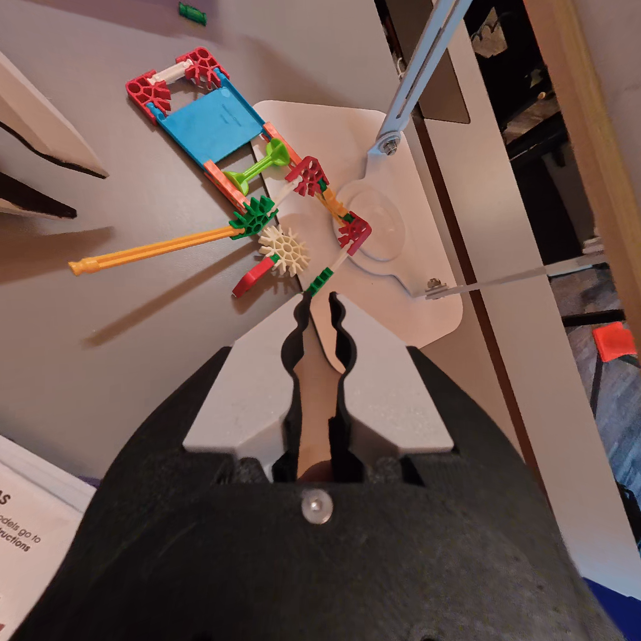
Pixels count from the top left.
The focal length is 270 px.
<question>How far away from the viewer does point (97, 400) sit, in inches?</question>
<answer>about 5.4 inches</answer>
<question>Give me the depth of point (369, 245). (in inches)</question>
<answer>about 8.8 inches</answer>
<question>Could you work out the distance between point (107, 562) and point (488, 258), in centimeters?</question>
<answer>about 37.6 centimeters</answer>
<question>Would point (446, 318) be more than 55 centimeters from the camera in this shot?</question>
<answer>no</answer>
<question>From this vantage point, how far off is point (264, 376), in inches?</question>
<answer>about 3.2 inches</answer>
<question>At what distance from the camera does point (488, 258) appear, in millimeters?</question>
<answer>about 317 millimeters</answer>
